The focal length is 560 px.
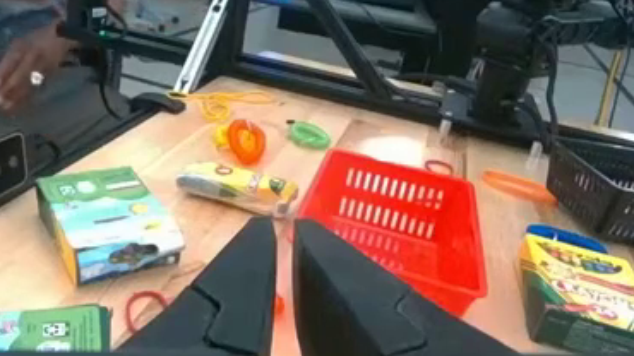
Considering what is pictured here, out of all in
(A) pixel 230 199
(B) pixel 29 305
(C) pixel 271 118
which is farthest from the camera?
(C) pixel 271 118

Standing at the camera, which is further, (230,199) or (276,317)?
(230,199)

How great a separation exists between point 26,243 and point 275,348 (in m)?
0.18

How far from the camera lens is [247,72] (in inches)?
30.44

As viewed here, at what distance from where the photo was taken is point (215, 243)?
0.41 meters

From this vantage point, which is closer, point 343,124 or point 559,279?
point 559,279

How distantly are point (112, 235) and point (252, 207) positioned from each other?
0.13 metres

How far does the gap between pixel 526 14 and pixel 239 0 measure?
0.35 meters

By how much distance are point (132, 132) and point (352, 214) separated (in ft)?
0.80

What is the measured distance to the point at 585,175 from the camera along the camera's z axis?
0.54 metres

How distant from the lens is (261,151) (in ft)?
1.81

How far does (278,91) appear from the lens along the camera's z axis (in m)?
0.75

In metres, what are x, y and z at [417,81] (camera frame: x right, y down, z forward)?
(0.147, -0.147, 0.861)

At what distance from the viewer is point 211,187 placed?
0.45m

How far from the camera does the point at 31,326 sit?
26.5 cm

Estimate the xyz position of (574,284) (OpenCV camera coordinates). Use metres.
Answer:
(0.171, 0.071, 0.407)

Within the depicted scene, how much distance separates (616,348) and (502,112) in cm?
38.4

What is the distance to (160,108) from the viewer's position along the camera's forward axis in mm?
621

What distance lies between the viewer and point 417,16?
1128 mm

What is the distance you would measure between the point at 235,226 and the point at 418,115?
0.38 meters

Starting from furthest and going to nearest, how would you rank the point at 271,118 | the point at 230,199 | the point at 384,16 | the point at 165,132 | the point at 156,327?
1. the point at 384,16
2. the point at 271,118
3. the point at 165,132
4. the point at 230,199
5. the point at 156,327

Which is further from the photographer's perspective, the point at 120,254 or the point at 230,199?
the point at 230,199

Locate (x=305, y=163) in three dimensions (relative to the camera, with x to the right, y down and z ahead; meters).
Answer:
(-0.013, -0.015, 0.564)
